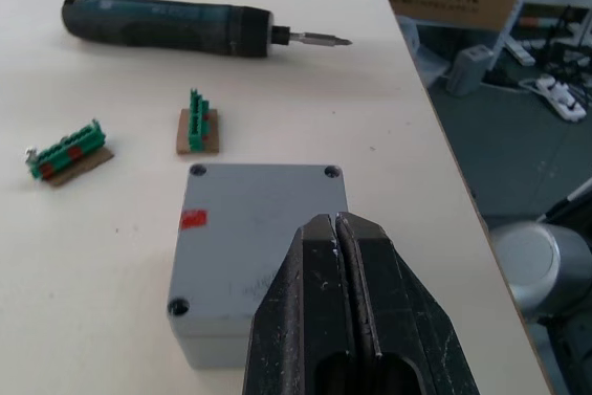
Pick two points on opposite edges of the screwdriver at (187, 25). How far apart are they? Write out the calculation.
Actual span ≈ 23.7 cm
Opposite edges: (62, 14), (349, 41)
Apparent span = √((349 − 62)² + (41 − 14)²) = 288 px
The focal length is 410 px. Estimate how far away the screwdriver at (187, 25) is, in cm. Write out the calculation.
Depth = focal length × actual span / apparent span = 410 × 23.7 / 288 = 33.7 cm
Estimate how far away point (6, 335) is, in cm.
19.4
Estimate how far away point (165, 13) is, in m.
0.33
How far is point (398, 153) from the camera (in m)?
0.29
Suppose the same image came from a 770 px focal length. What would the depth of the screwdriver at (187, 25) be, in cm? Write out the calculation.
Depth = focal length × actual span / apparent span = 770 × 23.7 / 288 = 63.4 cm
